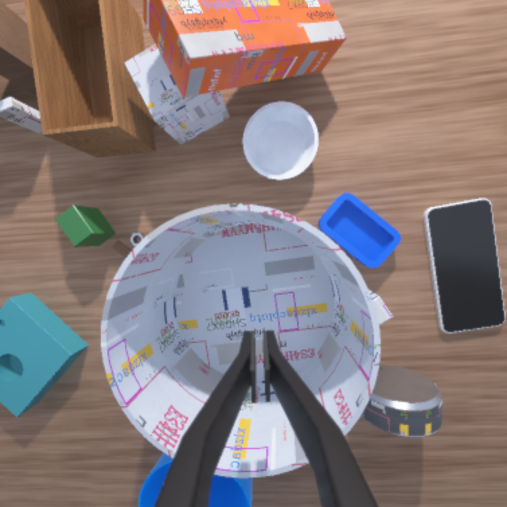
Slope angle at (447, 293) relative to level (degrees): 0
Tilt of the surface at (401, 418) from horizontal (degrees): 16
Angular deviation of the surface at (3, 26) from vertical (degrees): 0
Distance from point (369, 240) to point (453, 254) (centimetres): 9.8
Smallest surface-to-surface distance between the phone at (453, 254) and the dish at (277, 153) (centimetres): 14.6
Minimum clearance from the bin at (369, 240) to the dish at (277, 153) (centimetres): 4.9
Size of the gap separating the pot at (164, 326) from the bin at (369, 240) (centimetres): 1.8
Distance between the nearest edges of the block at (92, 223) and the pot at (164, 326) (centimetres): 9.2
